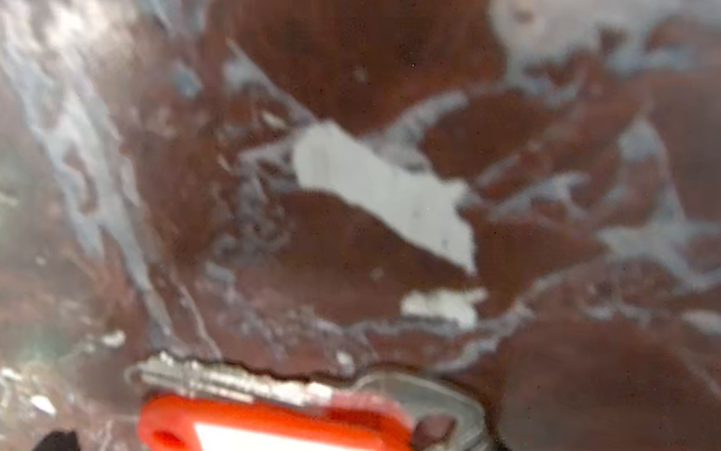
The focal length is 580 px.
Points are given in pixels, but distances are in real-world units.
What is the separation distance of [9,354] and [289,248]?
5.7cm

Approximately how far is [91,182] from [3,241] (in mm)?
20

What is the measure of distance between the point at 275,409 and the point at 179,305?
2.5 cm

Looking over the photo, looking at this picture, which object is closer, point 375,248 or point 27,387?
point 375,248

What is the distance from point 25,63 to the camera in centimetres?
6.0

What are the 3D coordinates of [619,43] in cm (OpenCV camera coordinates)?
(2.4, -1.7, 5.9)

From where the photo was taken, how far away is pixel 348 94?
6.3 centimetres

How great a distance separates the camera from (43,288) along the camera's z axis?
0.281 feet

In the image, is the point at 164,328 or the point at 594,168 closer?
the point at 594,168

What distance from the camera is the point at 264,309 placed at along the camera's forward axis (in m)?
0.086

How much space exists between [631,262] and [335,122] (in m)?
0.039

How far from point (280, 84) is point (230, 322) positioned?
4.0 cm

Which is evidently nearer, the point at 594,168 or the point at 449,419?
the point at 594,168

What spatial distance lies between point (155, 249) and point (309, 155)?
27mm

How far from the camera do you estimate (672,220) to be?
7.3 cm

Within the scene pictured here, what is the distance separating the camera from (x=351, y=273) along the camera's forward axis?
8.1 centimetres

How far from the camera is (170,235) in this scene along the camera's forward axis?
3.05 inches

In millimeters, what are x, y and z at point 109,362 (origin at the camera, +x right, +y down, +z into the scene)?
(-42, 21, 97)

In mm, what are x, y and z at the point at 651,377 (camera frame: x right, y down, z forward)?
(38, 18, 92)

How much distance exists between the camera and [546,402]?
0.097 m

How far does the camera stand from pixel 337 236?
0.076 meters
